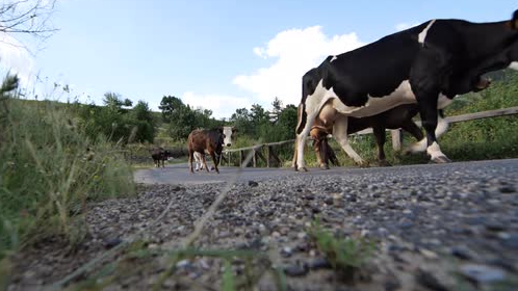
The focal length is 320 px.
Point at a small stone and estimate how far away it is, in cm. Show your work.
Location: (482, 273)
Opposite edges: (460, 270), (503, 276)
Apparent span = √((503 - 460)² + (276 - 270)²) = 43 px
Physical span ≈ 4.0 cm
Depth = focal length × physical span / apparent span = 320 × 4.0 / 43 = 29.8 cm
